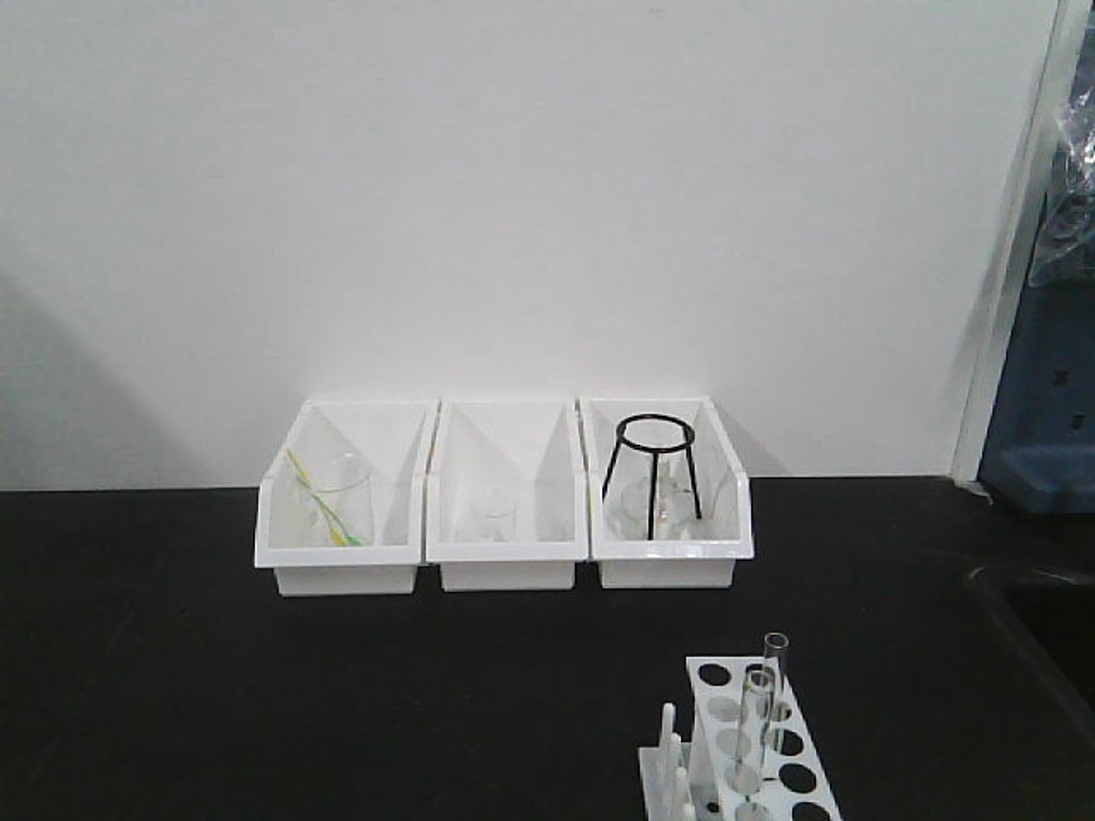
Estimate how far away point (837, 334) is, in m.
0.964
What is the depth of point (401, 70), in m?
0.834
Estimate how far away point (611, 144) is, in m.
0.864
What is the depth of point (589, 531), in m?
0.805
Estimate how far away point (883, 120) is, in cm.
87.1
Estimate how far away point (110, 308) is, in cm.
92.1
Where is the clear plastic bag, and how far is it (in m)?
(1054, 262), 0.835 m
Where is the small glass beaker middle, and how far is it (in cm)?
(490, 522), 91.9 cm
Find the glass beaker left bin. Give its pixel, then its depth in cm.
(329, 490), 98.4 cm
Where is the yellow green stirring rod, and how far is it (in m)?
(339, 536), 0.905 m
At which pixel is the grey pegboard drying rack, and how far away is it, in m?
(1039, 445), 0.990 m
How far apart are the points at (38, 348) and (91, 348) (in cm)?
5.7
